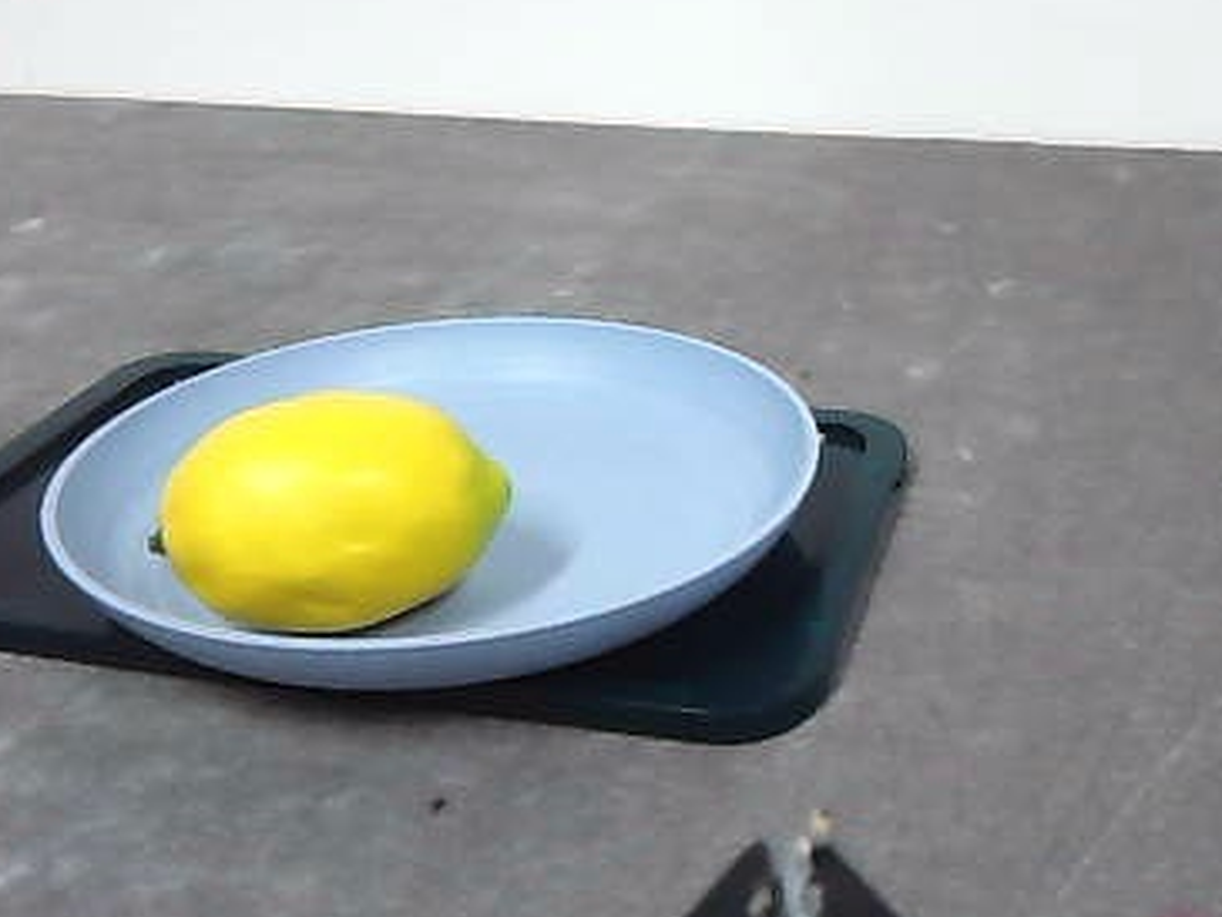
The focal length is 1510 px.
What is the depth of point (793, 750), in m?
0.35
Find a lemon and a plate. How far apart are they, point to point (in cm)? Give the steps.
Lemon: pixel (334, 508), depth ≈ 34.2 cm
Plate: pixel (663, 445), depth ≈ 45.1 cm
Gap across the image ≈ 7.0 cm
Depth gap = 45.1 - 34.2 = 10.9 cm
Total distance = √(gap across the image² + depth gap²) = √(7.0² + 10.9²) = 13.0 cm
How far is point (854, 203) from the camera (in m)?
0.68
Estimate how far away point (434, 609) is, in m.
0.38
